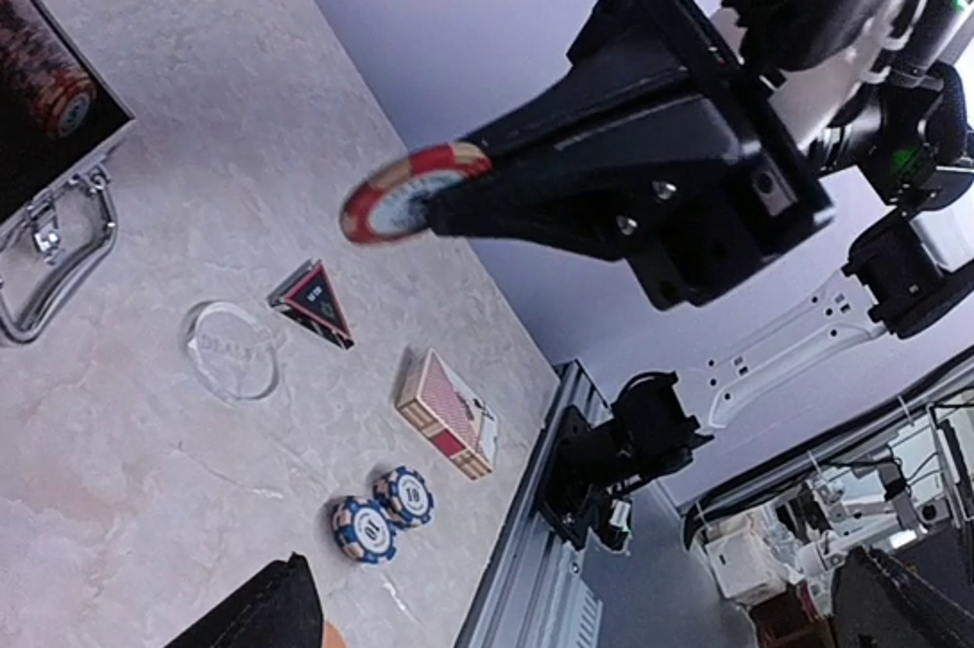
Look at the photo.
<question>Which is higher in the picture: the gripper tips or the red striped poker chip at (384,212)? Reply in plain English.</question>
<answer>In the picture, the red striped poker chip at (384,212) appears higher than the gripper tips.</answer>
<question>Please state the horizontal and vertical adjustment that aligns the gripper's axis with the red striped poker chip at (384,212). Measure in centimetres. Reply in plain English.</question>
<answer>To line the gripper up with the red striped poker chip at (384,212), it should move 4.3 centimeters to the left and 4.1 centimeters up.</answer>
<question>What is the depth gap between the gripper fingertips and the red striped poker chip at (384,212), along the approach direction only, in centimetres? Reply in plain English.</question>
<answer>Along the gripper's pointing direction, the red striped poker chip at (384,212) lies ahead of the fingertips by 7.0 centimeters.</answer>
